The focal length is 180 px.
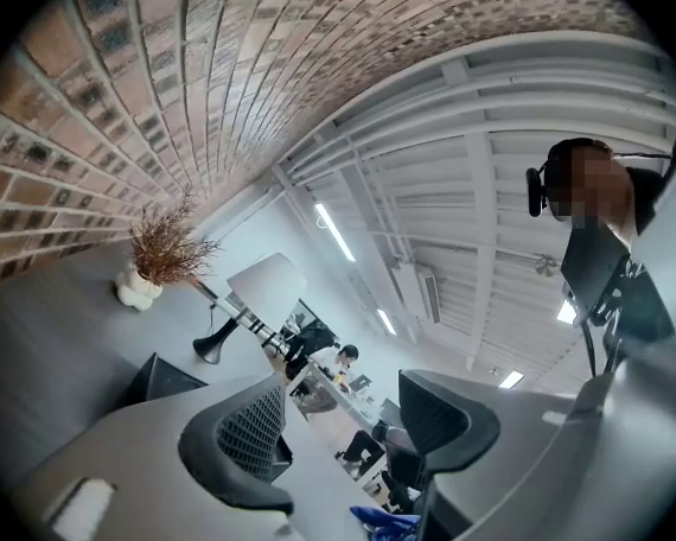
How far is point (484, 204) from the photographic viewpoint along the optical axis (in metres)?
1.314

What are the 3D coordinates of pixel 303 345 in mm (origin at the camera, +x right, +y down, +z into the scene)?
(-463, 994, 2225)

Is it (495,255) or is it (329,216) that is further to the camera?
(329,216)

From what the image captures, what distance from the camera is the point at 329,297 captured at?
434.2 cm

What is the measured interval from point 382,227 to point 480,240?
1.357 metres

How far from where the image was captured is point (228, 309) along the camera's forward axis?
3165 mm

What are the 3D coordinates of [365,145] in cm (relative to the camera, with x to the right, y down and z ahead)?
(30.7, -139.2, 176.3)

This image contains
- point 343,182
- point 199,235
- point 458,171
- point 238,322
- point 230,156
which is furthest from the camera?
point 199,235

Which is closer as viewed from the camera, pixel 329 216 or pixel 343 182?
pixel 343 182

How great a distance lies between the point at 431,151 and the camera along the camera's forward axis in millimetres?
1505

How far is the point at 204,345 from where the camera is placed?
409 mm

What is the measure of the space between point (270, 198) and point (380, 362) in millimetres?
4415

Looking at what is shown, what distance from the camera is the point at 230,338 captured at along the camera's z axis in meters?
0.654

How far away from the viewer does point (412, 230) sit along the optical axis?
2427 mm

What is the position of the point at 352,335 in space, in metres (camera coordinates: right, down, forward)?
(0.430, 1.867, 4.966)

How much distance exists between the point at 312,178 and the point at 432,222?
1822 millimetres

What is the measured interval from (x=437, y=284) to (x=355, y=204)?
1891 millimetres

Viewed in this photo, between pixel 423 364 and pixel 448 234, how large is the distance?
3265 millimetres

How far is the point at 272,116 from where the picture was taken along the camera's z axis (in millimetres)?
712

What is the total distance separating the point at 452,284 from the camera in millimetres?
2568

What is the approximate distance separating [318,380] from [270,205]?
10.268ft

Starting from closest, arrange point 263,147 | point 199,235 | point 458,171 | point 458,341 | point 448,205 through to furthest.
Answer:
point 263,147 < point 458,171 < point 448,205 < point 199,235 < point 458,341

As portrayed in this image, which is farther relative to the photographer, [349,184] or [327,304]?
[327,304]
